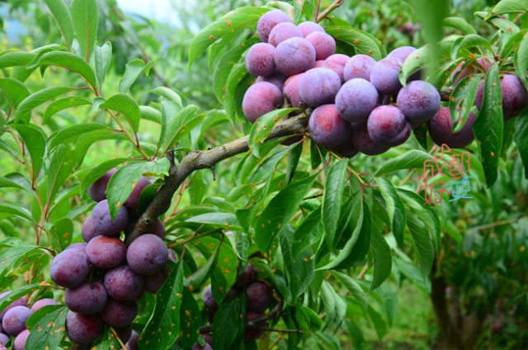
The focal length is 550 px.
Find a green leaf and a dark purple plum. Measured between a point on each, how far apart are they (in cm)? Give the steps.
Green leaf: pixel (490, 125), depth ≈ 45.0 cm
Dark purple plum: pixel (446, 128), depth ≈ 47.8 cm
Offset across the image ≈ 2.7 cm
Depth offset = 47.8 - 45.0 = 2.8 cm
Total distance = √(offset across the image² + depth offset²) = √(2.7² + 2.8²) = 3.9 cm
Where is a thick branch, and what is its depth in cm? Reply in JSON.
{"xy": [203, 163], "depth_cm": 52.5}
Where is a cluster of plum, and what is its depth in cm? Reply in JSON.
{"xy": [109, 270], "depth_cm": 54.1}
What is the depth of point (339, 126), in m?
0.479
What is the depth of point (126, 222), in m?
0.550
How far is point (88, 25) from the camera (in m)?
0.570
